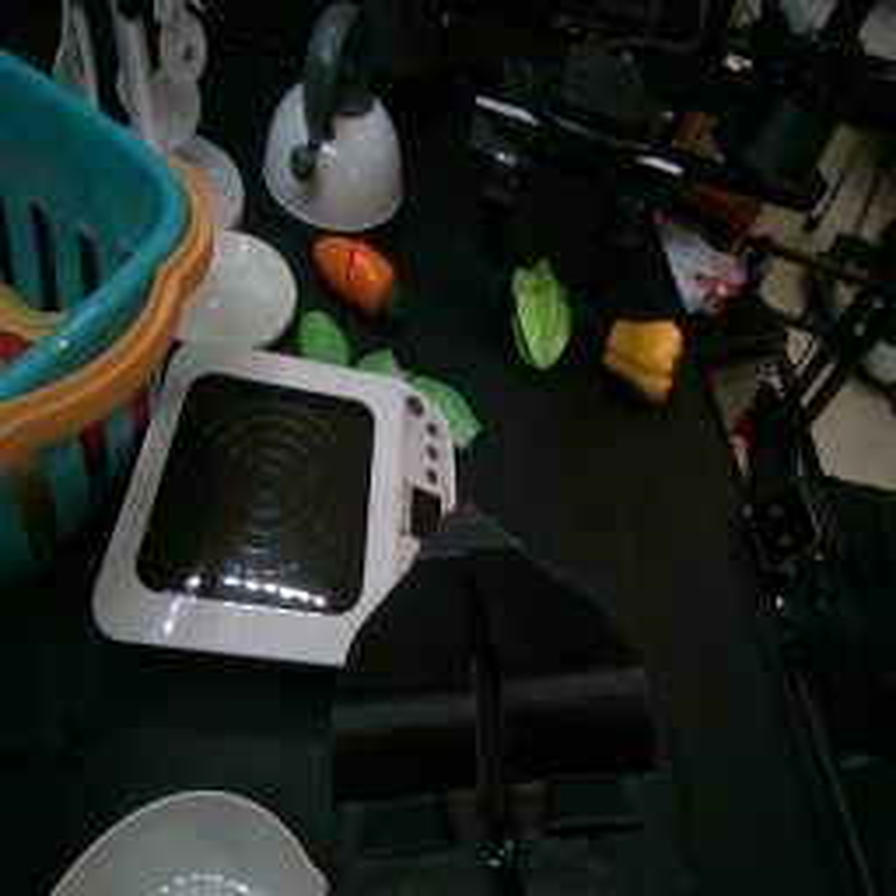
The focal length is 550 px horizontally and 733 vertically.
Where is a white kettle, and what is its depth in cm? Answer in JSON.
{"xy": [344, 124], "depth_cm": 42.7}
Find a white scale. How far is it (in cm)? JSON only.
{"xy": [264, 495], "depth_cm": 29.1}
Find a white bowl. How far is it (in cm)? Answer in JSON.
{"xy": [176, 845], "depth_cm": 21.5}
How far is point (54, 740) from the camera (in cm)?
23.6
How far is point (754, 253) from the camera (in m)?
0.891
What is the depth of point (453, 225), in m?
0.494
